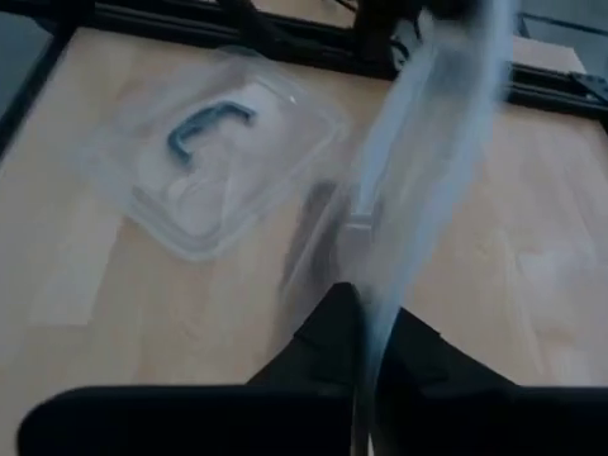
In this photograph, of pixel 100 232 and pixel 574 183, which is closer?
pixel 100 232

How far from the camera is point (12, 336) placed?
30.0 centimetres

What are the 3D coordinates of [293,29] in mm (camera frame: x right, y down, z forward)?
(-14, -264, 545)

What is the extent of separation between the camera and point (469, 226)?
0.436m

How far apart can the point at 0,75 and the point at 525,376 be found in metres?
0.596

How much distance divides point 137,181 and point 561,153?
0.524 m

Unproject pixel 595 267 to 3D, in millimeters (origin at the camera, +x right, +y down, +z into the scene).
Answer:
(320, 44, 436)

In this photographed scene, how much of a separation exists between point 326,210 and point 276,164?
74mm

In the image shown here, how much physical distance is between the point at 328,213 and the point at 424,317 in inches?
5.30

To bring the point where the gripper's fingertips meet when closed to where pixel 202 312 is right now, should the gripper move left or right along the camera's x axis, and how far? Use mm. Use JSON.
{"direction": "left", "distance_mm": 96}

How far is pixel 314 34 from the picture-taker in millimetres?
549

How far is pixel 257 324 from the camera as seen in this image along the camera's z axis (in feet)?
1.106

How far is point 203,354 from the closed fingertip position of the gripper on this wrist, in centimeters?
24.0

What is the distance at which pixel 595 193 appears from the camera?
1.653 ft

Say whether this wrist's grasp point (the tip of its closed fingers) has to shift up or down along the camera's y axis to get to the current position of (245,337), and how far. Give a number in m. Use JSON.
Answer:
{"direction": "down", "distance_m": 0.069}

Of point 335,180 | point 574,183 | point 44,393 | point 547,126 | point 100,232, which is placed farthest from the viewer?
point 547,126

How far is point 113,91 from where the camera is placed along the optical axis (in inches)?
17.57

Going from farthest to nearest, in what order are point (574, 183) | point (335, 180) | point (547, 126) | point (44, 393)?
point (547, 126) → point (574, 183) → point (335, 180) → point (44, 393)

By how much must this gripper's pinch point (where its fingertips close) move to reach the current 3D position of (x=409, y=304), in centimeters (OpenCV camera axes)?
(8.4, 5.1, 26.3)

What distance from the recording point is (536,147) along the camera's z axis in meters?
0.531

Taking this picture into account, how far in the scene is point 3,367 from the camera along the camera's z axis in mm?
288

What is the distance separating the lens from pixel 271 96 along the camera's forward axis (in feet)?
1.594

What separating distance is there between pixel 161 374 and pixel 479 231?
338 mm

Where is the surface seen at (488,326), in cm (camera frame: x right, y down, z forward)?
(17.1, 9.1, 37.4)

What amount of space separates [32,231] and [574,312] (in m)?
0.507

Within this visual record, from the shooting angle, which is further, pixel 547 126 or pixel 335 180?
pixel 547 126
